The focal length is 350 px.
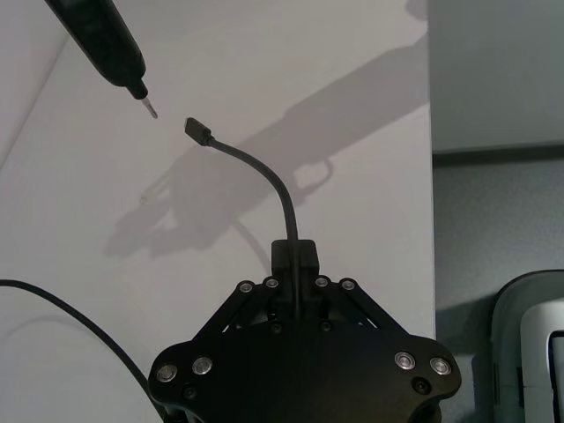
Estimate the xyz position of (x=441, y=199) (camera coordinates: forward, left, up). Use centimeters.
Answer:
(116.5, -53.9, 4.5)

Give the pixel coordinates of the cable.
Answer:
[288,212]

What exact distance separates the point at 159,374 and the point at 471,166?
4.331ft

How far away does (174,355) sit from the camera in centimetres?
10.5

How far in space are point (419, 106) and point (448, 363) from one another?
0.232m

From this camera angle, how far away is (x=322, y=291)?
0.148 m

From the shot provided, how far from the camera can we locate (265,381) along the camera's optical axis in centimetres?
9.7

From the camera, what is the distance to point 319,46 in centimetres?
36.0

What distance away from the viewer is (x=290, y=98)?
331 millimetres

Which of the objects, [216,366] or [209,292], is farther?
[209,292]

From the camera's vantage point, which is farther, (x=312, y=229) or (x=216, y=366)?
(x=312, y=229)

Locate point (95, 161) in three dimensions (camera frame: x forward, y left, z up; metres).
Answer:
(0.378, 0.204, 0.056)

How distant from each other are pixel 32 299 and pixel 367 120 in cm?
32.2

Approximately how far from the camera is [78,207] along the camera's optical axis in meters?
0.343

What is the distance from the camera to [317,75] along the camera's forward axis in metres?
0.338

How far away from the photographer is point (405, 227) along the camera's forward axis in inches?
9.18

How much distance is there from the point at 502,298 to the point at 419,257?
89.5cm

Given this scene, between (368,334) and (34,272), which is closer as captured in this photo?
(368,334)
